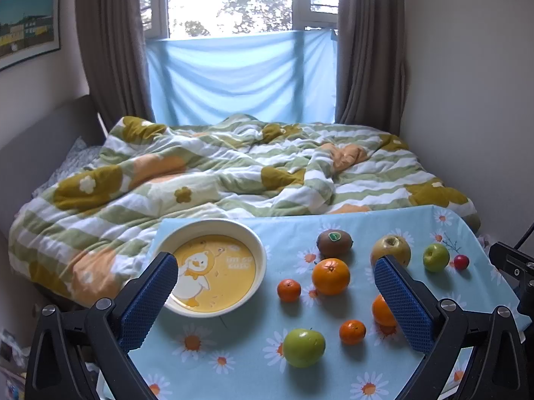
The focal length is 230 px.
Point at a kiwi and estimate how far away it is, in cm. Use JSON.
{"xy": [332, 242], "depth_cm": 38.2}
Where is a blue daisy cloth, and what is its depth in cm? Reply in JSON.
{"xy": [221, 373], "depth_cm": 23.0}
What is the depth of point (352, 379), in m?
0.22
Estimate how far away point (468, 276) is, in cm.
31.7
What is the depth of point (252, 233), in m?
0.40
